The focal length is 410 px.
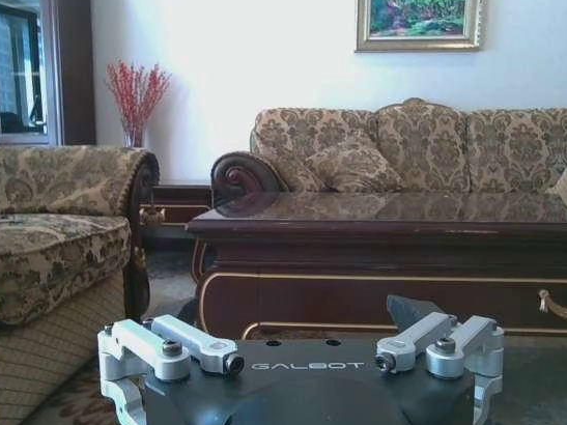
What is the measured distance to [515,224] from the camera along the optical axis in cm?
67.7

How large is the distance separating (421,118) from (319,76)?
72.1 cm

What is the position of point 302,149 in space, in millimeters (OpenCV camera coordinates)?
(108, -368, 2403)

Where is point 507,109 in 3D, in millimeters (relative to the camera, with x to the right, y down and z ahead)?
(1322, -610, 2428)

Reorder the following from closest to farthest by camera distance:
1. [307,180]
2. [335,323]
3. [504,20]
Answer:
[335,323]
[307,180]
[504,20]

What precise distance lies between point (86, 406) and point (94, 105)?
90.33 inches

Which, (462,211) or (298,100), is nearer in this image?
(462,211)

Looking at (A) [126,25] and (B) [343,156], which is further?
(A) [126,25]

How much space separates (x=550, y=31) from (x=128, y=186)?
2.746m

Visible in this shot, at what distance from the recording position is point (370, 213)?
30.97 inches

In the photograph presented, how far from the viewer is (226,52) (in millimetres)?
2698

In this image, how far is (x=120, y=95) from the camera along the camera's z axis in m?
2.523

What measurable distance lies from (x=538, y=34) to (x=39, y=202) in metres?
2.942

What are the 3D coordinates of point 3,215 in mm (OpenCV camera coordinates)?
(-863, 8, 1228)

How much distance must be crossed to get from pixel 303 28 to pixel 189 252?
65.30 inches

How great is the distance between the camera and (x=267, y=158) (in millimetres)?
1949

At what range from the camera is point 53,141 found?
2.404 metres

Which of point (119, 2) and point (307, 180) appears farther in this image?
point (119, 2)

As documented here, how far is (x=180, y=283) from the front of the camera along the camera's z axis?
2.038m

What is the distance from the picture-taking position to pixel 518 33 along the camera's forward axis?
2.601 metres

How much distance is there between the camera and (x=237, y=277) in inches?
29.07

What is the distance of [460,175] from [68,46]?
97.02 inches

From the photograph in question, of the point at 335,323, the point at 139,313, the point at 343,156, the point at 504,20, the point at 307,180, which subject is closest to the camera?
the point at 335,323
